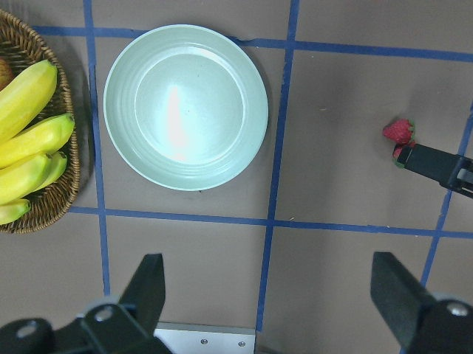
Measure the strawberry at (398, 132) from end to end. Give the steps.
Physical size ≈ 3.0 cm
Edge pixels: (398, 119), (398, 144)
Apparent size = 144 - 119 = 25 px
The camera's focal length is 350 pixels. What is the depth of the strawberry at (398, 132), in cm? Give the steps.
Distance = focal length * physical size / apparent size = 350 * 3.0 / 25 = 42.0 cm
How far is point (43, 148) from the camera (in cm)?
38.8
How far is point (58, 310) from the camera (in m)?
0.544
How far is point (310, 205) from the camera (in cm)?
47.6
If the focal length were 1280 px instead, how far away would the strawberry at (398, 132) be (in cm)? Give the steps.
Distance = focal length * physical size / apparent size = 1280 * 3.0 / 25 = 153.6 cm
